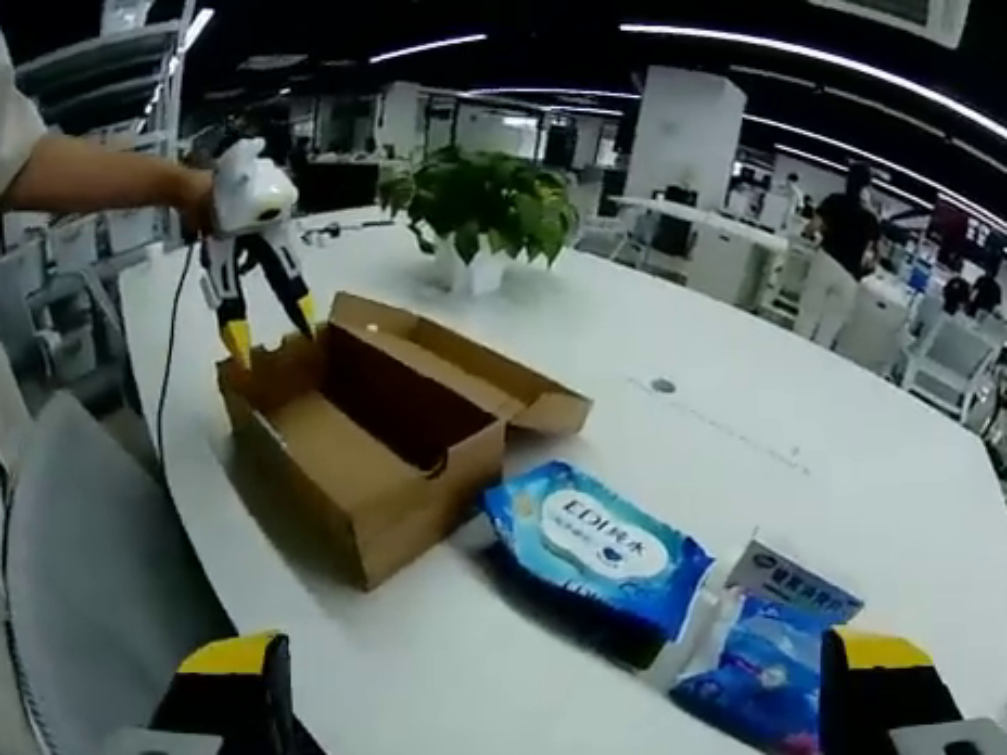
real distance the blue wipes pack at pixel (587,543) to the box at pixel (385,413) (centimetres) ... 26.6
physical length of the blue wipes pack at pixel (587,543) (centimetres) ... 17.5
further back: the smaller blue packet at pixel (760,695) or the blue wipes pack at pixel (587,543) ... blue wipes pack
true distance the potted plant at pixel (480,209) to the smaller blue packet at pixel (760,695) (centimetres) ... 79.0
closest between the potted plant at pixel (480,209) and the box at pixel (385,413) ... box
